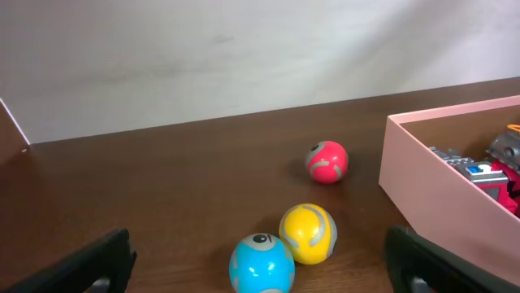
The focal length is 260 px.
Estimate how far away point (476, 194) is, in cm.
19.6
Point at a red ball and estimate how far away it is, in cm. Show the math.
Location: (327, 157)
Edges: (305, 162), (347, 162)
Apparent span = 347 - 305 = 42 px
Real span: about 5.5 cm
Depth = focal length * real span / apparent span = 260 * 5.5 / 42 = 34.0 cm
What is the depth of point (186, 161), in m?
0.47
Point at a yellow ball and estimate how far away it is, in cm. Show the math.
Location: (307, 225)
Edges: (292, 207), (326, 258)
Apparent span = sqrt((326 - 292)^2 + (258 - 207)^2) = 61 px
Real span: about 5.7 cm
Depth = focal length * real span / apparent span = 260 * 5.7 / 61 = 24.3 cm
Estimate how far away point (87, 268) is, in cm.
7.1
